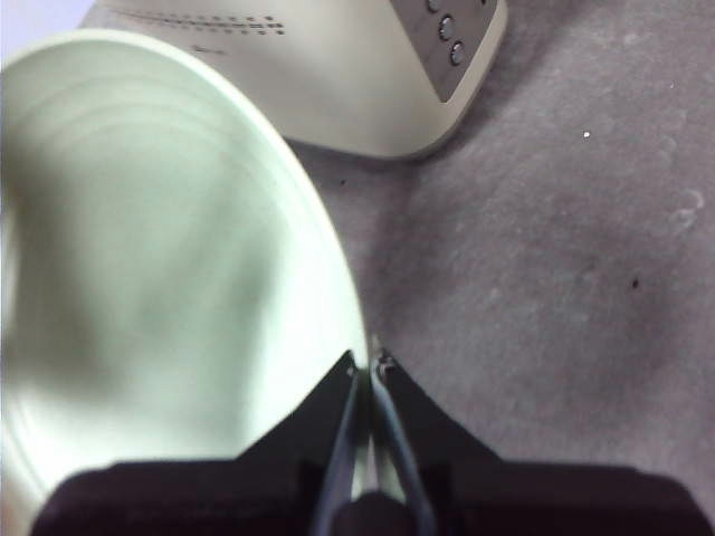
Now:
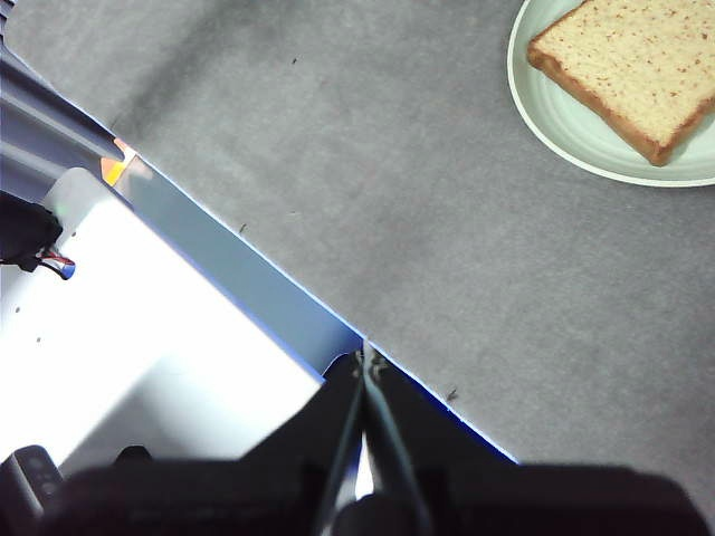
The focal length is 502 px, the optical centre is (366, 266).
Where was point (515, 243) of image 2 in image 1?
hidden
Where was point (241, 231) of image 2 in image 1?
hidden
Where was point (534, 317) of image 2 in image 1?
out of view
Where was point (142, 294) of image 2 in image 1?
out of view
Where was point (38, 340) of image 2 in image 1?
out of view
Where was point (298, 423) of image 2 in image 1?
on the gripper
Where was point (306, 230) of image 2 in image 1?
hidden
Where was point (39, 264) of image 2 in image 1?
out of view
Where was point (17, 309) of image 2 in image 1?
out of view
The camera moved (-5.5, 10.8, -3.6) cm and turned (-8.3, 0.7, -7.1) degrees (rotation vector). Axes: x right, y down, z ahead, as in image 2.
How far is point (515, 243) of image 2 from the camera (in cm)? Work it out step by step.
In image 1: hidden, so can't triangulate
Depth by eye ≈ 32.8 cm
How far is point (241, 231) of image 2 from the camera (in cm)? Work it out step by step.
In image 1: hidden, so can't triangulate
Depth by eye ≈ 41.9 cm
